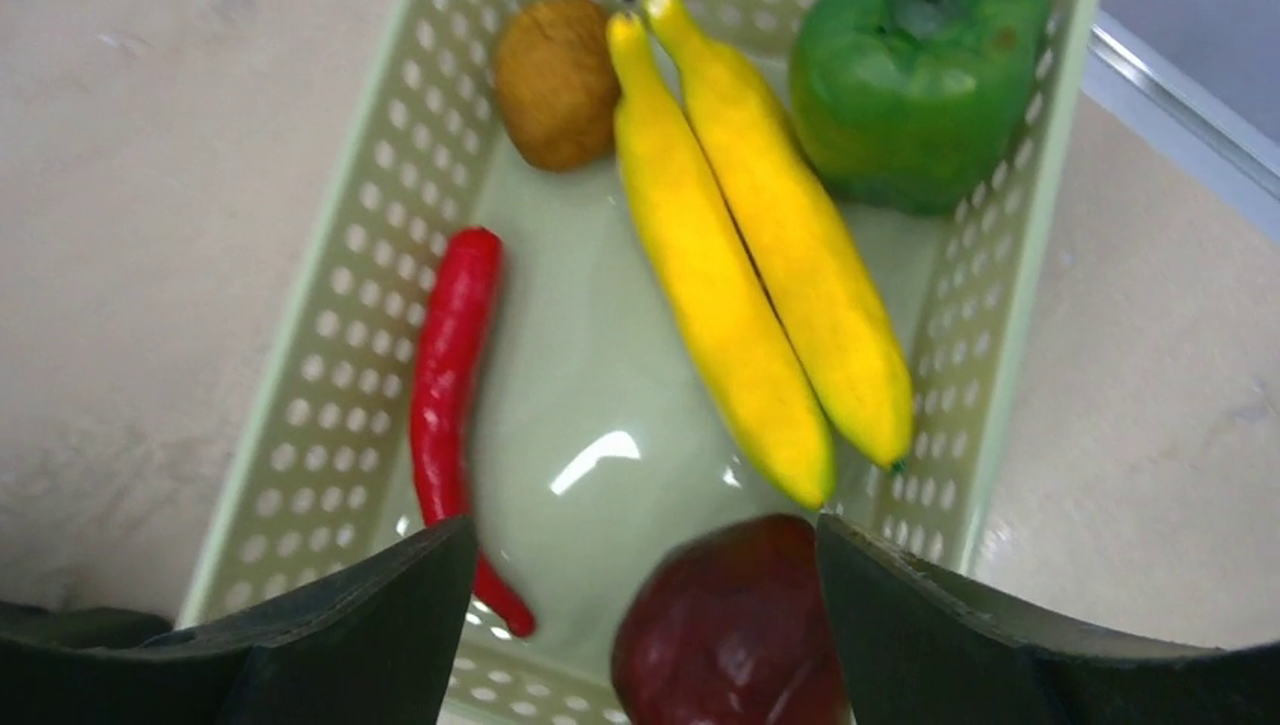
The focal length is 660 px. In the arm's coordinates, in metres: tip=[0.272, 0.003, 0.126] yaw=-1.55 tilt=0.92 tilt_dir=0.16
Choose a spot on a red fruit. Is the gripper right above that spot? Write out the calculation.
Red fruit: at (726, 660)
Spot straight below the gripper: (691, 513)
Gap right in the picture ≈ 0.016 m
Gap up in the picture ≈ -0.038 m
Picture right, in the arm's axes = (cos(yaw), sin(yaw)) = (cos(-1.55), sin(-1.55)) = (0.021, -1.000)
Picture up, in the arm's axes = (-sin(yaw), cos(yaw)) = (1.000, 0.021)
Move = gap right × picture right + gap up × picture up = 0.016 × (0.021, -1.000) + (-0.038) × (1.000, 0.021) = (-0.038, -0.017) m
Goal = tip + move = (0.272, 0.003) + (-0.038, -0.017) = (0.234, -0.014) m
Distance to move = √((-0.038)² + (-0.017)²) = 0.042 m
Lined up (within 0.02 m)? 0.042 ≥ 0.02, so no
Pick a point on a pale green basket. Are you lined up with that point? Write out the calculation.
Pale green basket: at (317, 506)
Spot straight below the gripper: (691, 513)
Gap right in the picture ≈ -0.127 m
Gap up in the picture ≈ 0.003 m
Picture right, in the arm's axes = (cos(yaw), sin(yaw)) = (cos(-1.55), sin(-1.55)) = (0.021, -1.000)
Picture up, in the arm's axes = (-sin(yaw), cos(yaw)) = (1.000, 0.021)
Move = gap right × picture right + gap up × picture up = -0.127 × (0.021, -1.000) + 0.003 × (1.000, 0.021) = (0.000, 0.127) m
Goal = tip + move = (0.272, 0.003) + (0.000, 0.127) = (0.272, 0.130) m
Distance to move = √(0.000² + 0.127²) = 0.127 m
Lined up (within 0.02 m)? 0.127 ≥ 0.02, so no
